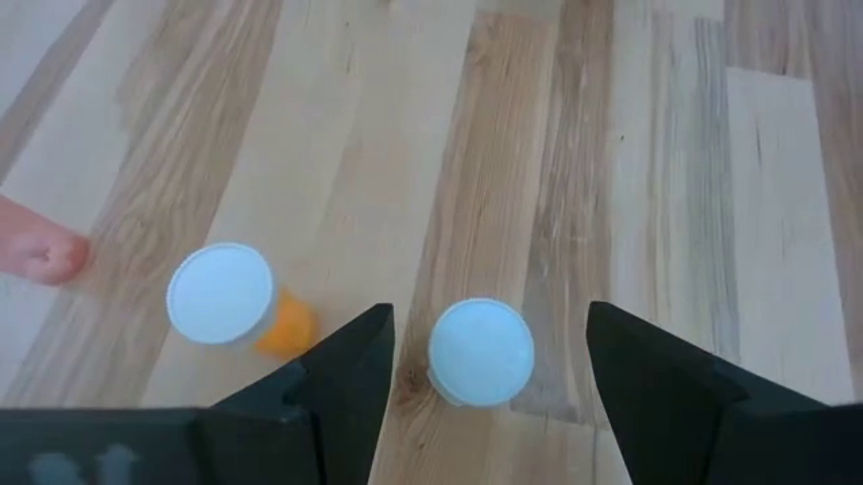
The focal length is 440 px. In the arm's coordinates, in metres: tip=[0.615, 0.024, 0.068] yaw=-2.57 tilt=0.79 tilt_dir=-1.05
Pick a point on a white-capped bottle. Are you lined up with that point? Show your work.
White-capped bottle: pixel (482, 352)
Where the gripper would land if lowered straight down: (475, 318)
Gap right in the image ≈ 0.002 m
Gap up in the image ≈ -0.008 m
Image right, in the arm's axes = (cos(yaw), sin(yaw)) = (cos(-2.57), sin(-2.57)) = (-0.841, -0.541)
Image up, in the arm's axes = (-sin(yaw), cos(yaw)) = (0.541, -0.841)
Move = gap right × image right + gap up × image up = 0.002 × (-0.841, -0.541) + (-0.008) × (0.541, -0.841) = (-0.006, 0.006) m
New position = tip + move = (0.615, 0.024) + (-0.006, 0.006) = (0.609, 0.030) m
Length of the move = √((-0.006)² + 0.006²) = 0.008 m
Lined up (within 0.02 m)? 0.008 < 0.02, so yes
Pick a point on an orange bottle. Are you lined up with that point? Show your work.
Orange bottle: pixel (227, 299)
Where the gripper would land if lowered straight down: (475, 318)
Gap right in the image ≈ -0.062 m
Gap up in the image ≈ 0.004 m
Image right, in the arm's axes = (cos(yaw), sin(yaw)) = (cos(-2.57), sin(-2.57)) = (-0.841, -0.541)
Image up, in the arm's axes = (-sin(yaw), cos(yaw)) = (0.541, -0.841)
Move = gap right × image right + gap up × image up = -0.062 × (-0.841, -0.541) + 0.004 × (0.541, -0.841) = (0.054, 0.030) m
New position = tip + move = (0.615, 0.024) + (0.054, 0.030) = (0.669, 0.054) m
Length of the move = √(0.054² + 0.030²) = 0.062 m
Lined up (within 0.02 m)? 0.062 ≥ 0.02, so no
